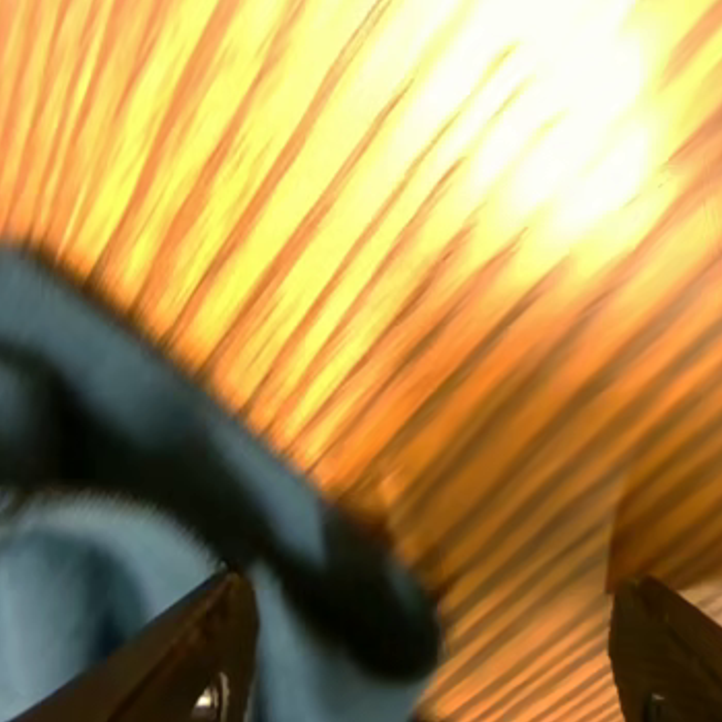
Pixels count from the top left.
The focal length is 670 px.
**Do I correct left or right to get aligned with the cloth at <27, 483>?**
Left.

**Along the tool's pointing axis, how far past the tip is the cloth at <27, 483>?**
2.7 centimetres.

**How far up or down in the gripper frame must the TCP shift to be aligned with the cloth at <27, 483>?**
Up by 0.2 centimetres.

